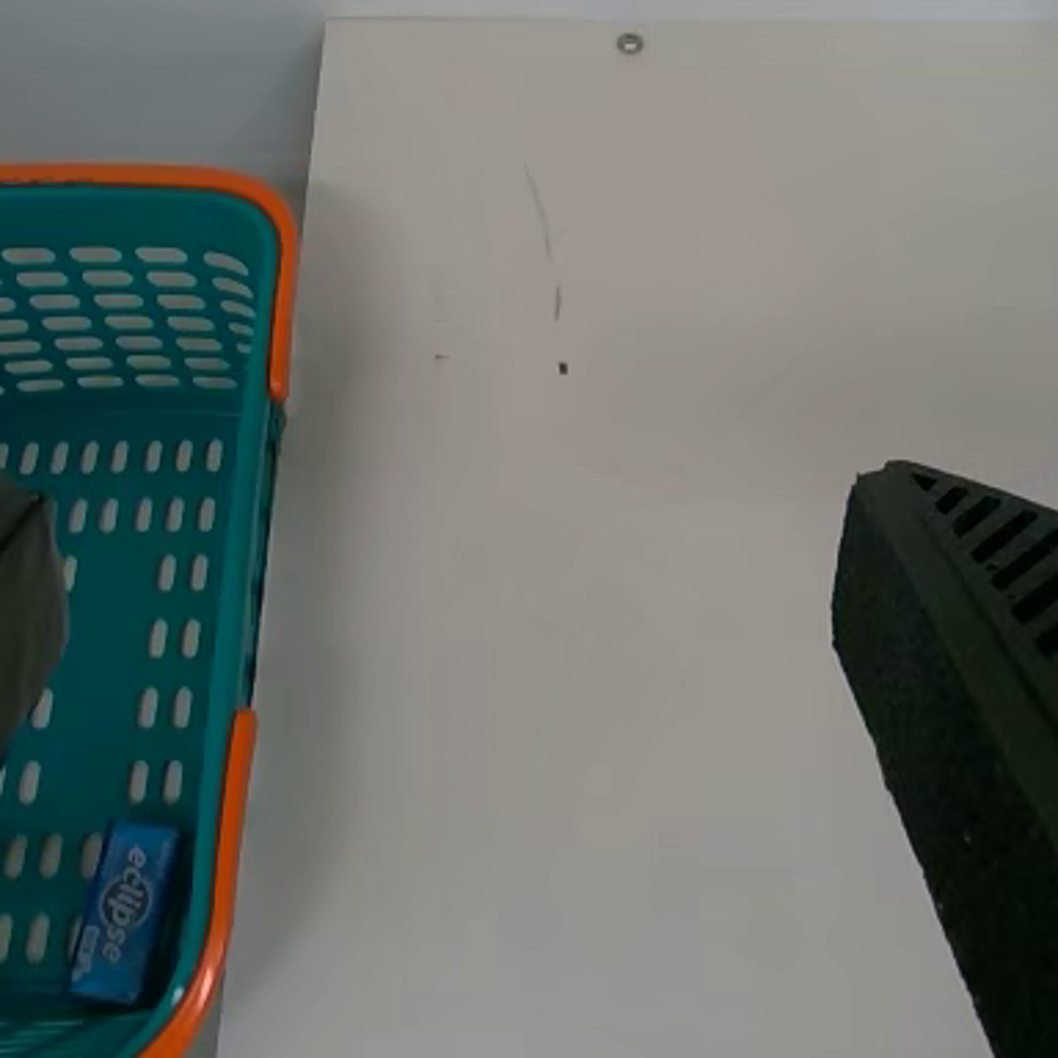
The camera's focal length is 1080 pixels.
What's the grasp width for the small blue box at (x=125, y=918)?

4cm

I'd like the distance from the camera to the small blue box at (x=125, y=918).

50cm

